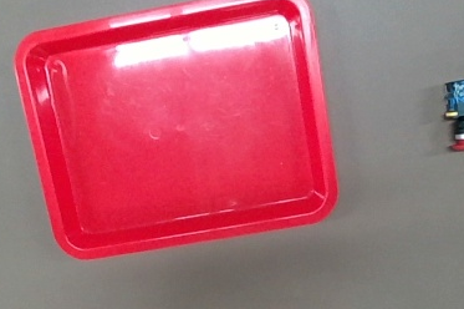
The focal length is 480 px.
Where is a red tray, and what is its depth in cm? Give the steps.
Pixel: (177, 118)
Endpoints: (35, 148), (323, 99)
Apparent size = √((323 − 35)² + (148 − 99)²) = 292 px
Physical size ≈ 32.9 cm
Depth = focal length × physical size ÷ apparent size = 480 × 32.9 ÷ 292 = 54.1 cm
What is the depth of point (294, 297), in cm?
59.7
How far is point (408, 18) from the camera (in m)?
0.540
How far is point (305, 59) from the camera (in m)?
0.528
